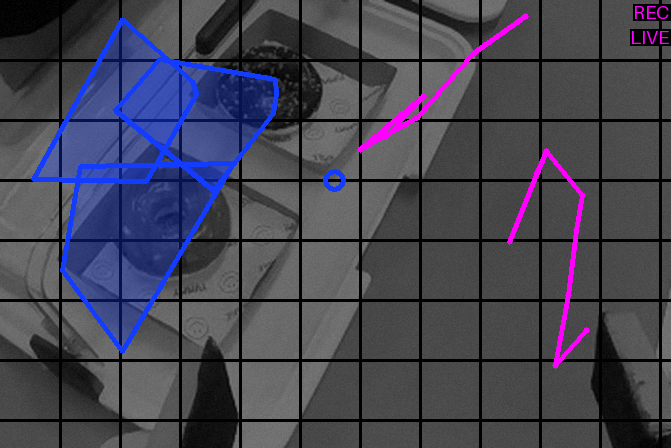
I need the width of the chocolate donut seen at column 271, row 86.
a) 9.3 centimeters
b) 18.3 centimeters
a

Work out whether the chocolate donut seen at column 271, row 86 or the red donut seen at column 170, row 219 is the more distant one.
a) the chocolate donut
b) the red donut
a

